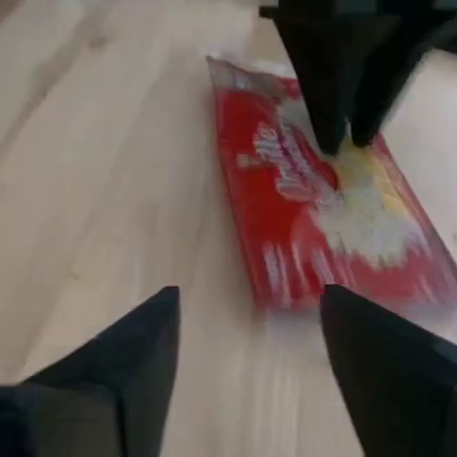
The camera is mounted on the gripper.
sideways offset the popcorn bag at [337, 229] vs gripper
Report lengths in centimeters. Return JSON. Use signs: + is right.
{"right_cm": 5}
What's the approach distance from the fingertips to the popcorn bag at [337, 229]? Report lengths in centimeters. Return JSON.
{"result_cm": 7}
